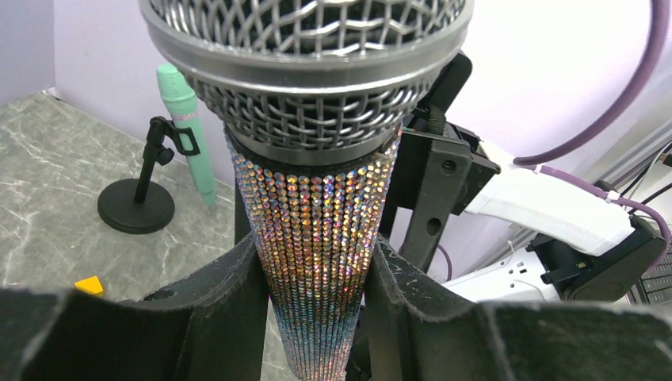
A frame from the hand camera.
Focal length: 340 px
- distance from the spot at (541, 212) to the spot at (42, 121), in m?
- about 0.798 m
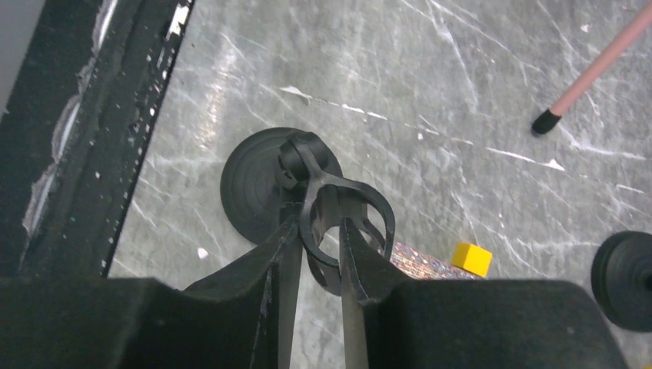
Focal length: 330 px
- distance from the spot at (525, 59) to the spot at (590, 199), in m?
- about 0.177 m
